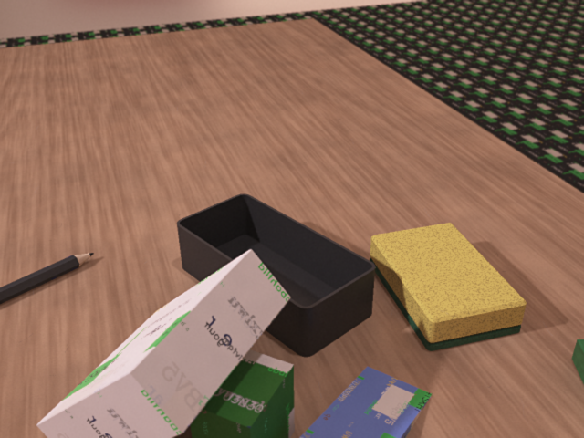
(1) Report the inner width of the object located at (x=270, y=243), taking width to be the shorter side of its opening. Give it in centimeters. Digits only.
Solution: 6.2
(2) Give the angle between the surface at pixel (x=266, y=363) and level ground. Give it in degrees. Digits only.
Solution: 0
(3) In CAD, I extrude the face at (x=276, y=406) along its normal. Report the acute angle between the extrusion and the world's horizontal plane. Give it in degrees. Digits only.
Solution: 0
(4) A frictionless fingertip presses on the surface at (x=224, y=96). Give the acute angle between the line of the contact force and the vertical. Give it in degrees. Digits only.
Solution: 0
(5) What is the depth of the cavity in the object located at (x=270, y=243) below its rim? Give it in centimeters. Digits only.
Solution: 3.6
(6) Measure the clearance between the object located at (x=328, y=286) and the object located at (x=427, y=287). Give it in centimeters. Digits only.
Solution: 1.8
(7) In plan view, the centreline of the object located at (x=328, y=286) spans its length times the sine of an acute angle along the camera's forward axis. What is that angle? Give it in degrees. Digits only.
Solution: 47
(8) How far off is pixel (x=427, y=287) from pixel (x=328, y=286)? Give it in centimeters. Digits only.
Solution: 7.5
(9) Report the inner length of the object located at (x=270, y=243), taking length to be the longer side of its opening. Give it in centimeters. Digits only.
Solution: 13.4
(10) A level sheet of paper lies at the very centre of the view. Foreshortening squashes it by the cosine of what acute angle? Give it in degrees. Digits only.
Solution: 59
